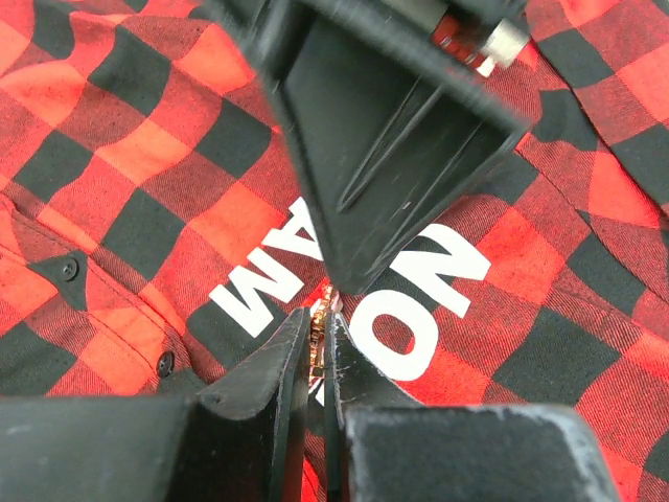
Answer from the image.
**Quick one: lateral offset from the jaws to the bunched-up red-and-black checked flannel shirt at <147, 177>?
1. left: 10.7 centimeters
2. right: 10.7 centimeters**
1

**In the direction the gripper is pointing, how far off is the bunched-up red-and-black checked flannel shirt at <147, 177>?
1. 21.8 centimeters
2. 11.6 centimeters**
2

